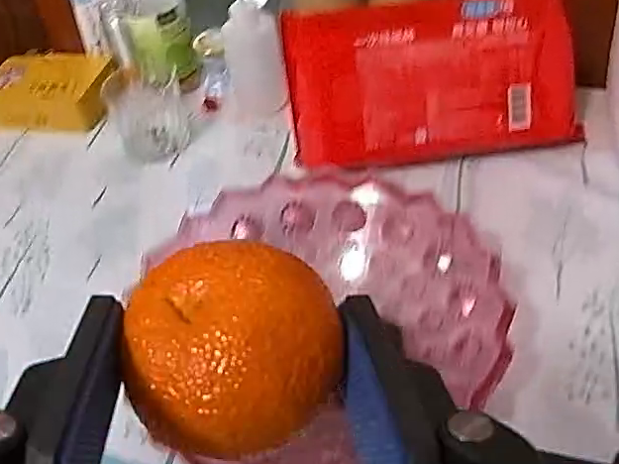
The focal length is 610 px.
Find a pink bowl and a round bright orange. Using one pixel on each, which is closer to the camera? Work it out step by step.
Pink bowl: at (436, 252), depth ≈ 44.8 cm
Round bright orange: at (232, 346), depth ≈ 10.1 cm
Comparison: 10.1 < 44.8
Answer: round bright orange
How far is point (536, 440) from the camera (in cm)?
35.4
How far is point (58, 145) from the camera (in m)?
0.726
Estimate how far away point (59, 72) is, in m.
0.764
